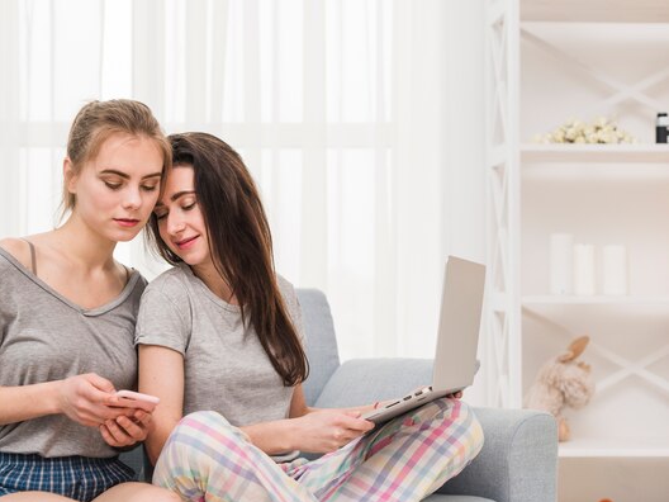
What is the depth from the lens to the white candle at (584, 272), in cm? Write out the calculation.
Opposite edges: (584, 243), (584, 295)
Real size across the line of sight ≈ 15.0 cm
Size in the image = 295 - 243 = 52 px
Focal length ≈ 1040 px
Distance = focal length · real size / size in the image = 1040 · 15.0 / 52 = 300.0 cm
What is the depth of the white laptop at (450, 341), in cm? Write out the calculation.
Opposite edges: (465, 259), (376, 426)
Real size across the line of sight ≈ 30.7 cm
Size in the image = √((465 - 376)² + (426 - 259)²) = 189 px
Distance = focal length · real size / size in the image = 1040 · 30.7 / 189 = 168.9 cm
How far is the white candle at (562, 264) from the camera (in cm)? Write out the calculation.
Opposite edges: (561, 233), (560, 294)
Real size across the line of sight ≈ 17.7 cm
Size in the image = √((561 - 560)² + (294 - 233)²) = 61 px
Distance = focal length · real size / size in the image = 1040 · 17.7 / 61 = 301.8 cm
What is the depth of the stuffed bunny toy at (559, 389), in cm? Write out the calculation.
Opposite edges: (587, 336), (561, 442)
Real size across the line of sight ≈ 31.4 cm
Size in the image = √((587 - 561)² + (442 - 336)²) = 109 px
Distance = focal length · real size / size in the image = 1040 · 31.4 / 109 = 299.6 cm
